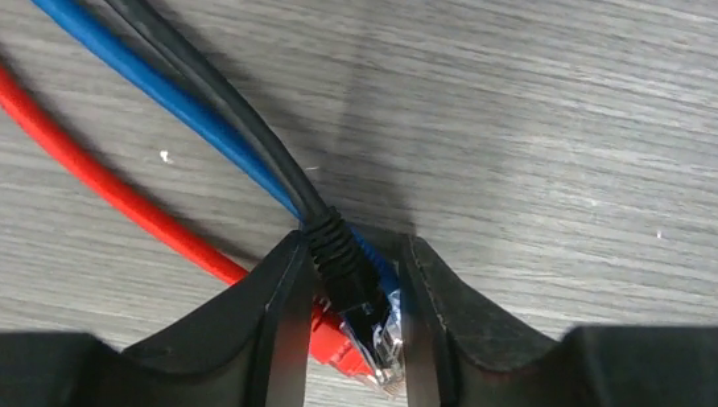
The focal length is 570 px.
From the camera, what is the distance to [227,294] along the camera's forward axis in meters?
0.101

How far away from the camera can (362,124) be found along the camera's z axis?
136 millimetres

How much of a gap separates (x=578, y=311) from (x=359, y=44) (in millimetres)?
97

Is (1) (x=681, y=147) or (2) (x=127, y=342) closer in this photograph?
(1) (x=681, y=147)

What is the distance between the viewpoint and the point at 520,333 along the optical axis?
83 mm

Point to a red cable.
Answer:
(29, 114)

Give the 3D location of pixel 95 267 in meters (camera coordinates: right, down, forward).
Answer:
(-0.072, 0.018, 0.158)

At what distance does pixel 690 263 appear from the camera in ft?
0.503

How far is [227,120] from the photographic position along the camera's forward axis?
0.135m

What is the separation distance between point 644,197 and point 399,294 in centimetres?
6.7

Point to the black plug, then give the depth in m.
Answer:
(358, 299), 0.139 m

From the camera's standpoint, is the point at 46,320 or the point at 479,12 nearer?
the point at 479,12

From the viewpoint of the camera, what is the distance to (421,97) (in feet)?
0.433

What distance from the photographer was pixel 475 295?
0.100 m

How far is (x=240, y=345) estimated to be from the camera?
76mm

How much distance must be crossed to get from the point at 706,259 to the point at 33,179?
178mm

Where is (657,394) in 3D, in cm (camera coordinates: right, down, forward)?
(1.7, 1.1, 3.3)

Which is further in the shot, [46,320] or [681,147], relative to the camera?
[46,320]

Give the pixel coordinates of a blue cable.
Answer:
(67, 11)

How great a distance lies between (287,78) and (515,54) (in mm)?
52
